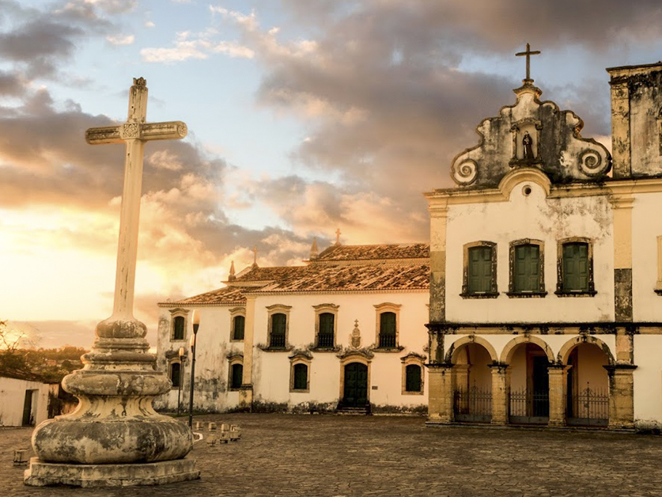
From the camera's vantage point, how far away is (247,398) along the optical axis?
39.6m

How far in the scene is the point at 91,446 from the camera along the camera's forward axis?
41.3 feet

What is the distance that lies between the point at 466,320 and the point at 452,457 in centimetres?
1135

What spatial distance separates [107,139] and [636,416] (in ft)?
61.5

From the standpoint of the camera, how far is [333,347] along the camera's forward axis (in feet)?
123

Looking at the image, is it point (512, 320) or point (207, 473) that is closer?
point (207, 473)

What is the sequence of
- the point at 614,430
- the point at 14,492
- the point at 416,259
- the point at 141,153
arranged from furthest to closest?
1. the point at 416,259
2. the point at 614,430
3. the point at 141,153
4. the point at 14,492

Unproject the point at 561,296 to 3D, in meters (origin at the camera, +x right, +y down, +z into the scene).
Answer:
(7.70, 1.62, 27.13)

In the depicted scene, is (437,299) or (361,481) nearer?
(361,481)

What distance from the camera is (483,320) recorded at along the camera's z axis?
2842cm

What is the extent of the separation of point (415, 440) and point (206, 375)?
21.3 m

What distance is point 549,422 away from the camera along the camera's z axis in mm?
26989

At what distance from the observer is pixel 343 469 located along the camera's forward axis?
50.2 ft

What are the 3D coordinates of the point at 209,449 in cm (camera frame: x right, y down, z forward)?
(-267, 451, 1947)

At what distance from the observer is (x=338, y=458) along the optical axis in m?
17.4

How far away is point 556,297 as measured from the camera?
27229 millimetres

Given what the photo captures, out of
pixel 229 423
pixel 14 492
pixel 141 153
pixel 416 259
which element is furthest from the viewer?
pixel 416 259

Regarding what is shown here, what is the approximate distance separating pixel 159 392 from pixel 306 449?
6.72 metres

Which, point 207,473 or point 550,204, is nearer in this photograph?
point 207,473

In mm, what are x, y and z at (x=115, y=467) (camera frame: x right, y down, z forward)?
(-3037, 3119, 12552)

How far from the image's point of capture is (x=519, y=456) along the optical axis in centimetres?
1769

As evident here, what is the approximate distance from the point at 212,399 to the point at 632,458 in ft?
89.1

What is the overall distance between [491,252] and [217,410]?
59.8ft
